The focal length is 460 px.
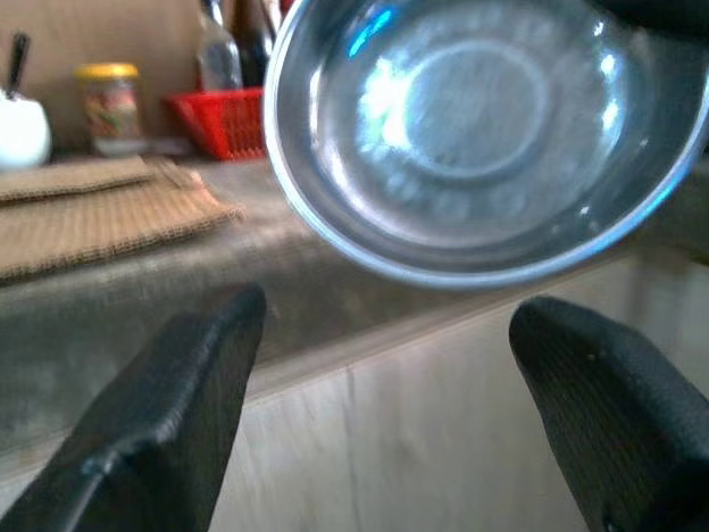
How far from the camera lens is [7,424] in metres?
0.24

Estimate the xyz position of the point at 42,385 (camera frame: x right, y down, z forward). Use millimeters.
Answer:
(-160, 62, 238)

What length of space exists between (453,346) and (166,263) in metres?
0.23

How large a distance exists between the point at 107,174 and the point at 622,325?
51.0cm

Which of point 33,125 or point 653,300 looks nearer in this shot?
point 653,300

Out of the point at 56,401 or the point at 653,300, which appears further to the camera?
the point at 653,300

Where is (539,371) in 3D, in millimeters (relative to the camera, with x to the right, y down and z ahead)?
(37, 21, 93)

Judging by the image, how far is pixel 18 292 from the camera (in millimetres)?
234

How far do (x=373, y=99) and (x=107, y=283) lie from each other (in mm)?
167

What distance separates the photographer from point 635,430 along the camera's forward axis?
0.06m

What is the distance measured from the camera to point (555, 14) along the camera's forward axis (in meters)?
0.17

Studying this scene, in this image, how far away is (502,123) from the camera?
187mm

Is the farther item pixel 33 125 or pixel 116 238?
pixel 33 125

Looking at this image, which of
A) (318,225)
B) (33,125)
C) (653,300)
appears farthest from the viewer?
(33,125)

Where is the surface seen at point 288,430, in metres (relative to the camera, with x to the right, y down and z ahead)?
(-0.046, 0.115, 0.324)

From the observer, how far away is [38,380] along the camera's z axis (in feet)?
0.77

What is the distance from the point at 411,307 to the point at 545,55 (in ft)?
0.65

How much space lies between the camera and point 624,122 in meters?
0.17

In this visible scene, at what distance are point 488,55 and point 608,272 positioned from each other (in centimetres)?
32.6

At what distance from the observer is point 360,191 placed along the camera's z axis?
0.19 meters

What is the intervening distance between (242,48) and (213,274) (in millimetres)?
452

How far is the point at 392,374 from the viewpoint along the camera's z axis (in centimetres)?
35.2

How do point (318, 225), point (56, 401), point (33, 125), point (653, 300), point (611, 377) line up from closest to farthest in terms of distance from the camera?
1. point (611, 377)
2. point (318, 225)
3. point (56, 401)
4. point (653, 300)
5. point (33, 125)
